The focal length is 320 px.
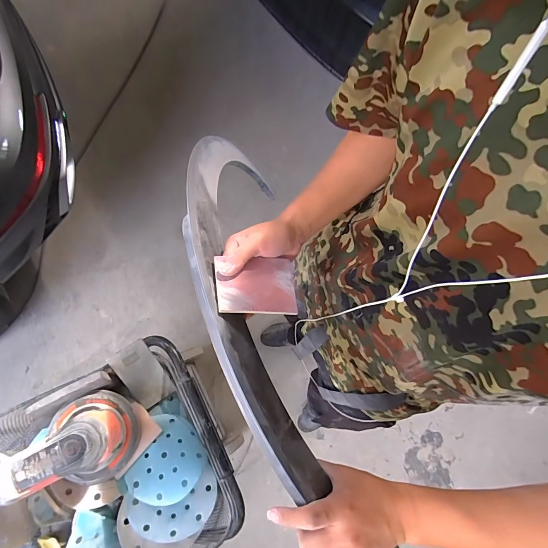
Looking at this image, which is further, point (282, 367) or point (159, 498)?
point (282, 367)

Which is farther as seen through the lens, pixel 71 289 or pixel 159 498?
pixel 71 289

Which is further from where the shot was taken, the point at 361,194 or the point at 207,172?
the point at 207,172

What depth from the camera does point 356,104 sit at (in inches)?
16.05

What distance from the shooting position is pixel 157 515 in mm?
504

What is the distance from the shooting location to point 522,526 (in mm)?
332

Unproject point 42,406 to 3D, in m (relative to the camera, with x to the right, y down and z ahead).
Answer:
(-0.380, 0.218, 0.493)

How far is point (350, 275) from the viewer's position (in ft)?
1.321

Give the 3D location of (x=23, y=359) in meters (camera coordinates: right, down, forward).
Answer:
(-1.030, 0.354, 1.233)

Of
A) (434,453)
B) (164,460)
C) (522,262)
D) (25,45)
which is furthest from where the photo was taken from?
(434,453)

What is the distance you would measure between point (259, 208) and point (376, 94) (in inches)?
46.61

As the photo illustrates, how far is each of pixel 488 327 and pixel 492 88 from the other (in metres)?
0.171

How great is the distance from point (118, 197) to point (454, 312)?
146.0 cm

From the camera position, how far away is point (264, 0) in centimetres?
135.9

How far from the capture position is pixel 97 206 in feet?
4.459

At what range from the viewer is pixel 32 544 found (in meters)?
0.495

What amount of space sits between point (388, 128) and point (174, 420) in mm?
588

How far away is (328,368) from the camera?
59.9 centimetres

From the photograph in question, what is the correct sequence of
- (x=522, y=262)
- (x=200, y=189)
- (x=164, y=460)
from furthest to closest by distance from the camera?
1. (x=164, y=460)
2. (x=200, y=189)
3. (x=522, y=262)

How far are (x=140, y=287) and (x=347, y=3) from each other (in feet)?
4.275

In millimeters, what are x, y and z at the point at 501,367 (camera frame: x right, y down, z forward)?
(195, 82, 290)

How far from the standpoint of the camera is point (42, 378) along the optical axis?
121.1 centimetres

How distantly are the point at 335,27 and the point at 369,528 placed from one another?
1.505m
